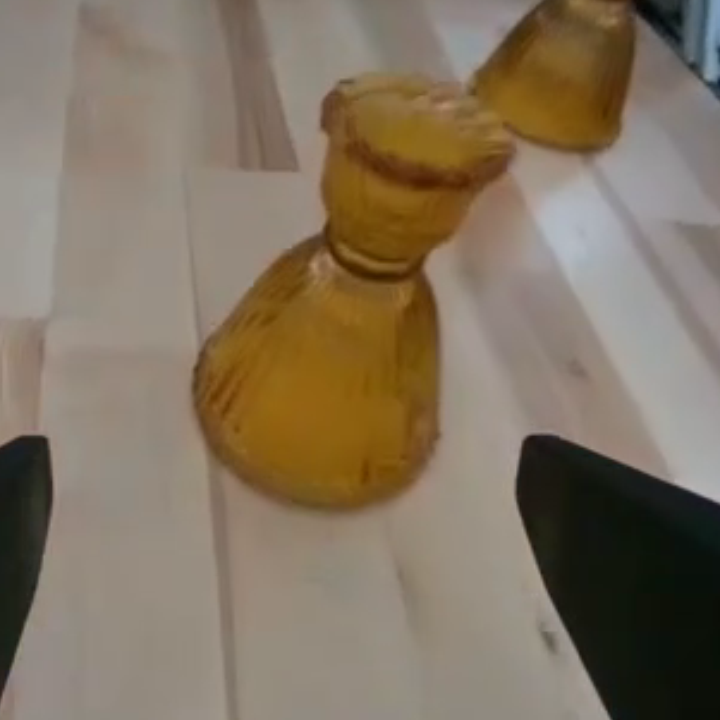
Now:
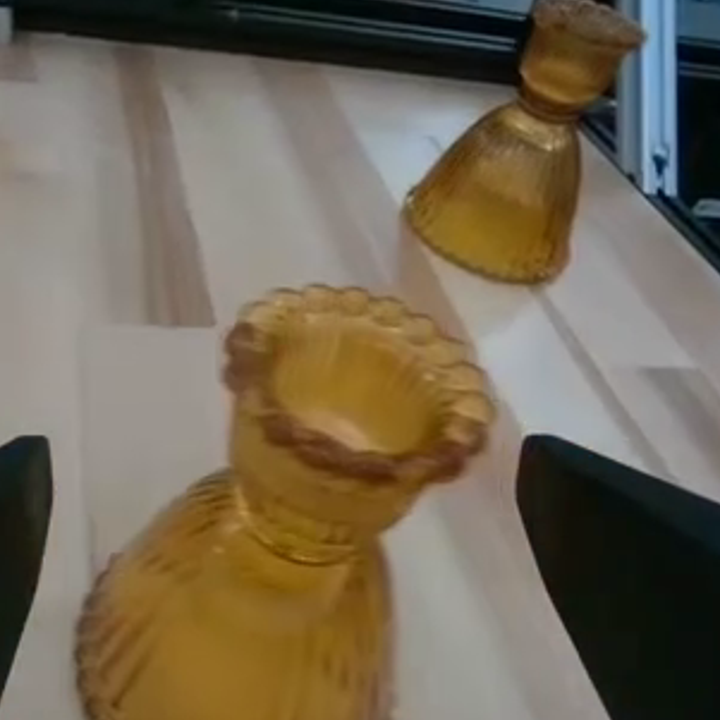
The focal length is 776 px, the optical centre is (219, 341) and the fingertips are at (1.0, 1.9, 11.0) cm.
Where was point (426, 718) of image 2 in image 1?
[464, 454]
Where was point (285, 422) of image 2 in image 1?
[364, 146]
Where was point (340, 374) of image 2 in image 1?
[408, 133]
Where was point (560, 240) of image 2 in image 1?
[613, 113]
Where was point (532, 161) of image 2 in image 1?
[587, 39]
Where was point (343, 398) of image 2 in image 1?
[405, 148]
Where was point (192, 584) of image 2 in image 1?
[285, 319]
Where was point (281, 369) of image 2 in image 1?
[362, 123]
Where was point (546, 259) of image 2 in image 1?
[598, 131]
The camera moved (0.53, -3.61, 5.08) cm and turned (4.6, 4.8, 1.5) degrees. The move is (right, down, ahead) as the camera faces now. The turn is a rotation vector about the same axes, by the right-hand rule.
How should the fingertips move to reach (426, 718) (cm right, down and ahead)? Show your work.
Same point in image 1: (464, 454)
Lens distortion: small
Without the rotation = (464, 454) rotated by (-4.6, -4.8, -1.5) degrees = (401, 510)
Shift in y = 510 - 718 = -208 px
Pixels from centre = 510 - 341 = 169 px
Depth = (focal length * move down - pixels from centre * move ahead) / shift = (776 * (-3.61) - 169 * 5.08) / (-208) = (-2801.36 - 858.52) / (-208) = -3659.88 / (-208) = 17.6 cm
Right of the camera = (x - centre x) * depth / focal length = (426 - 219) * 17.6 / 776 = 4.7 cm
Down from the camera = (y - centre y) * depth / focal length = (718 - 341) * 17.6 / 776 = 8.6 cm
From the fingertips = (right, down, depth) - fingertips = (4.7, 8.6, 17.6) - (1.0, 1.9, 11.0) = (3.7, 6.7, 6.6) cm
Would the fingertips close on that exact spot? no
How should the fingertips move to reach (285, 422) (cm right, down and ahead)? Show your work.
Same point in image 1: (364, 146)
Lens distortion: small
Without the rotation = (364, 146) rotated by (-4.6, -4.8, -1.5) degrees = (292, 210)
Shift in y = 210 - 422 = -212 px
Pixels from centre = 210 - 341 = -131 px
Depth = (focal length * move down - pixels from centre * move ahead) / shift = (776 * (-3.61) - (-131) * 5.08) / (-212) = (-2801.36 - (-665.48)) / (-212) = -2135.88 / (-212) = 10.1 cm
Right of the camera = (x - centre x) * depth / focal length = (285 - 219) * 10.1 / 776 = 0.9 cm
Down from the camera = (y - centre y) * depth / focal length = (422 - 341) * 10.1 / 776 = 1.1 cm
From the fingertips = (right, down, depth) - fingertips = (0.9, 1.1, 10.1) - (1.0, 1.9, 11.0) = (-0.1, -0.8, -0.9) cm
Would the fingertips close on that exact spot? maybe
